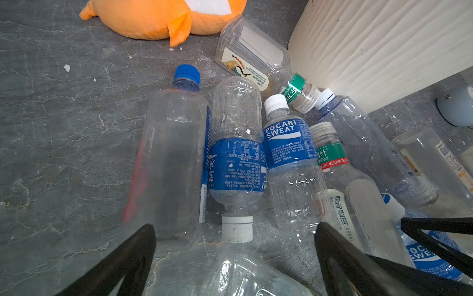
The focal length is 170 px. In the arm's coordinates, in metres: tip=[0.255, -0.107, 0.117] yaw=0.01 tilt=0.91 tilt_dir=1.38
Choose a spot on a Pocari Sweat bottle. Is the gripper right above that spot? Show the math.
Pocari Sweat bottle: at (429, 263)
Spot straight below the gripper: (212, 228)
Gap right in the image ~ 0.244 m
Gap up in the image ~ -0.037 m
Image right, in the arm's axes = (cos(yaw), sin(yaw)) = (cos(0.01), sin(0.01)) = (1.000, 0.010)
Image up, in the arm's axes = (-sin(yaw), cos(yaw)) = (-0.010, 1.000)
Move = gap right * image right + gap up * image up = 0.244 * (1.000, 0.010) + (-0.037) * (-0.010, 1.000) = (0.244, -0.035) m
Target = tip + move = (0.255, -0.107) + (0.244, -0.035) = (0.499, -0.142) m
Length of the move = sqrt(0.244**2 + (-0.035)**2) = 0.246 m
Lined up (within 0.02 m)? 0.246 >= 0.02, so no
